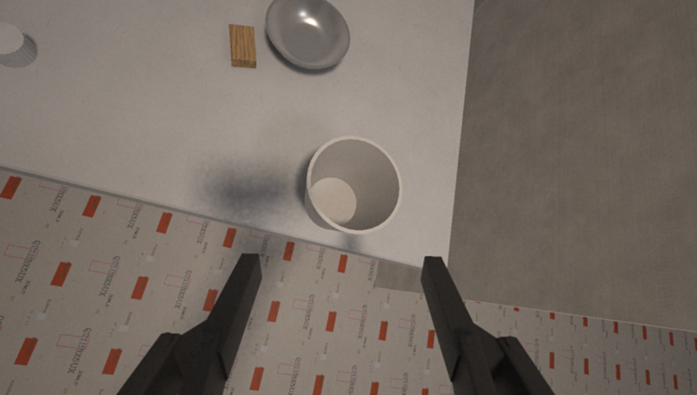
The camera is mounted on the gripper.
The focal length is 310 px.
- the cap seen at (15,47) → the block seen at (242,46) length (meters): 0.18
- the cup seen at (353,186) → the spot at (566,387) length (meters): 1.50
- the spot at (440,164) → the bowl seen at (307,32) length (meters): 0.22
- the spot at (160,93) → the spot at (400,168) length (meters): 0.26
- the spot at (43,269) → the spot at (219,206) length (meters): 0.88
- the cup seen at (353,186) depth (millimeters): 328
